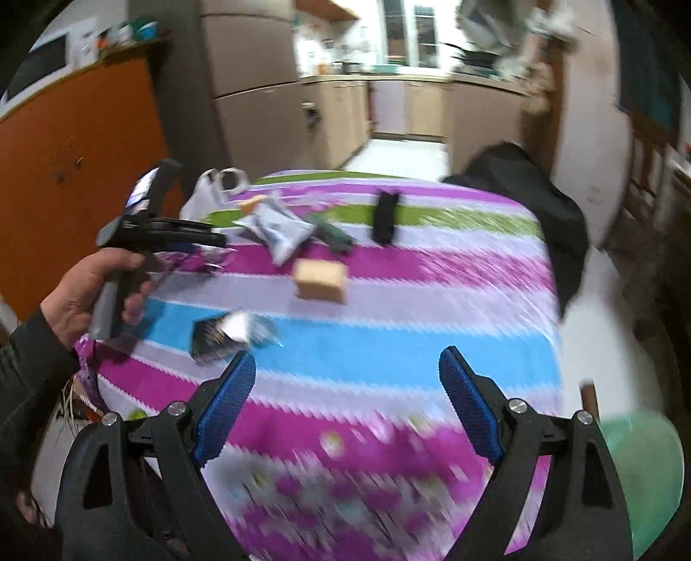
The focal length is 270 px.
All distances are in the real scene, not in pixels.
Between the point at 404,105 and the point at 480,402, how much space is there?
318.8 cm

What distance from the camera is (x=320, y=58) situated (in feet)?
6.968

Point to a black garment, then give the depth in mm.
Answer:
(531, 186), 945 mm

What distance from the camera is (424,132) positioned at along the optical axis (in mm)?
2596

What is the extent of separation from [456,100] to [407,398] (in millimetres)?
1609

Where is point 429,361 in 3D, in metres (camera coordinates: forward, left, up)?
(0.210, -0.069, -0.065)

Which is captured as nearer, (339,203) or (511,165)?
(339,203)

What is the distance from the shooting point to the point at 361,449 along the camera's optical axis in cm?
16.4

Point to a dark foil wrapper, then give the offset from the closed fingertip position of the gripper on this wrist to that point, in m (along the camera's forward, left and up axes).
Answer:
(222, 338), offset (0.098, 0.120, -0.014)

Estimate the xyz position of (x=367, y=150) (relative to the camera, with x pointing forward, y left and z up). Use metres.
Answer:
(2.432, -0.195, 1.355)

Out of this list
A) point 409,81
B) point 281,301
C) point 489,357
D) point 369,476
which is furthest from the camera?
point 409,81

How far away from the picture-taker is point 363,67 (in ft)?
7.737

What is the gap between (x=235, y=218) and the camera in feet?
1.421

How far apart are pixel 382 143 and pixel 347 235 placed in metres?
2.799

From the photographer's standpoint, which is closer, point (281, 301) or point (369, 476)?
point (369, 476)

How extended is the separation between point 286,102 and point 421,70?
2.585m

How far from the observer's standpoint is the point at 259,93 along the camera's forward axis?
81.0cm

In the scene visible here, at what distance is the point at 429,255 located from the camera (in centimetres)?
30.8

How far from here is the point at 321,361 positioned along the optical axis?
0.222 metres
